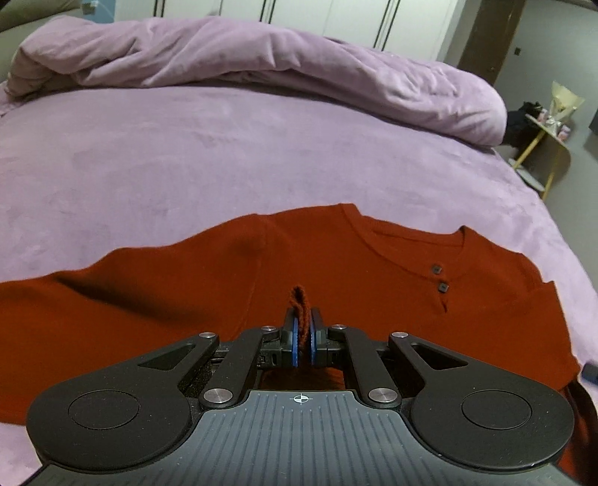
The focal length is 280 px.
From where the camera stands, is point 134,286 or point 344,204 closer?

Point 134,286

please estimate depth for point 249,228

About 258 millimeters

How far away does point 92,285 sit from the point where this was shot?

About 174 millimeters

Guess how far point 482,76 is from the lens.

About 2183 millimeters

Tell me how far into the scene point 165,155 sits, measured from the camera.

About 337 millimeters

